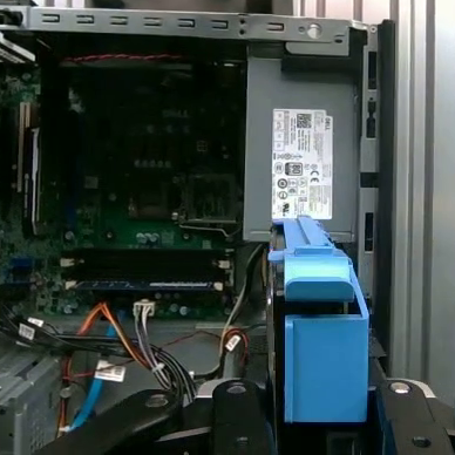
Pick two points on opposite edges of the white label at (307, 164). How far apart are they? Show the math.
Actual size ~ 4.2 cm
Edge pixels: (272, 164), (332, 164)
Size in pixels = 332 - 272 = 60 px
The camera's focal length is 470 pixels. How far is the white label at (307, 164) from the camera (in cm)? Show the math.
Depth = focal length * actual size / size in pixels = 470 * 4.2 / 60 = 32.9 cm
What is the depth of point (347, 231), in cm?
33.0
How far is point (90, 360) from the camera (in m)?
0.408
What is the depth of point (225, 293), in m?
0.463
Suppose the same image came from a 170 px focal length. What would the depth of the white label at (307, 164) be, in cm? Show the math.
Depth = focal length * actual size / size in pixels = 170 * 4.2 / 60 = 11.9 cm
